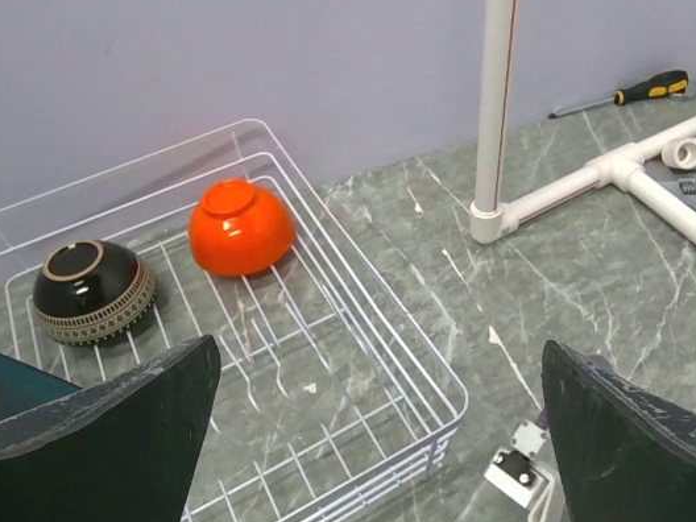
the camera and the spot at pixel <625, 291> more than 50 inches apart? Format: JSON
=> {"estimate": false}
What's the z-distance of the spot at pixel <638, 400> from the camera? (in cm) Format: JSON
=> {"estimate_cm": 9.7}
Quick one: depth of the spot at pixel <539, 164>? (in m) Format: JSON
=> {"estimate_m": 0.686}
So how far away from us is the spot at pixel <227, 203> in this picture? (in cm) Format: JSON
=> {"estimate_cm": 57.6}
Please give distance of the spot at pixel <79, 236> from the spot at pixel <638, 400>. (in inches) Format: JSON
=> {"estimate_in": 25.7}
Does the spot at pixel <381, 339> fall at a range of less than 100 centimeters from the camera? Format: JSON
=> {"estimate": true}
